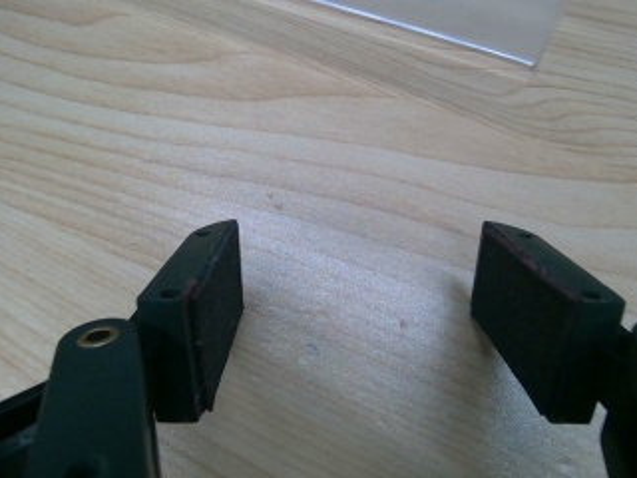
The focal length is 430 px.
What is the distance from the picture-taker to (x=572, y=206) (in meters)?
0.12

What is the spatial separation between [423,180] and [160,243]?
78 mm

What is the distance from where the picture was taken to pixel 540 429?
0.10m

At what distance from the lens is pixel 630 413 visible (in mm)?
61

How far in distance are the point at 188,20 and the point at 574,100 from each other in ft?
0.47

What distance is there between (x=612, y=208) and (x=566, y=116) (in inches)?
1.42

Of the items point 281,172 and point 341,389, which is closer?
point 341,389

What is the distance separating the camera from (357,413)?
9.8 cm

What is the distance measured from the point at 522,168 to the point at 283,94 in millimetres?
81

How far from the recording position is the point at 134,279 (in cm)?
11.4

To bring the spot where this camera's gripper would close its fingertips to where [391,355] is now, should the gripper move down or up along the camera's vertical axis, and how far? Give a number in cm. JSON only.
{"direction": "down", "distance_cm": 2.5}

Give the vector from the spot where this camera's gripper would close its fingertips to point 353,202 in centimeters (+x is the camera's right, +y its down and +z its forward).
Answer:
(0.1, -1.4, 1.6)

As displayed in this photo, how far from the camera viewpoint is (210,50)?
0.518 ft

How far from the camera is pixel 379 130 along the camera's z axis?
13.9 centimetres

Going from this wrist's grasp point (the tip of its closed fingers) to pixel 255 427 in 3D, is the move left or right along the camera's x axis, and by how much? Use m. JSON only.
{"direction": "left", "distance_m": 0.023}

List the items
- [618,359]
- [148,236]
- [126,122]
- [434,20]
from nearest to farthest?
[618,359] → [148,236] → [126,122] → [434,20]

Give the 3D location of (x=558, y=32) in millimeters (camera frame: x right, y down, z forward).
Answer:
(91, -78, 162)

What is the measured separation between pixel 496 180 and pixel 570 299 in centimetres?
7.2

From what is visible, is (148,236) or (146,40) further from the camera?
(146,40)

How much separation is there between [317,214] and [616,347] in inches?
3.09

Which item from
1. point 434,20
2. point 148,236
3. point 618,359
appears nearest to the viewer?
point 618,359

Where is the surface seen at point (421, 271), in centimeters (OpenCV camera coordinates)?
(2.7, 0.9, 11.5)

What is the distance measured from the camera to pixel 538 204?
125mm

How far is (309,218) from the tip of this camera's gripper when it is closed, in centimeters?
2.0

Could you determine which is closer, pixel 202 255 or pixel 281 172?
pixel 202 255

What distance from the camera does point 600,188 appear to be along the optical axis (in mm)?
127

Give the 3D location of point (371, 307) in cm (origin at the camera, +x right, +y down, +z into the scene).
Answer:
(1.3, 1.8, 11.0)
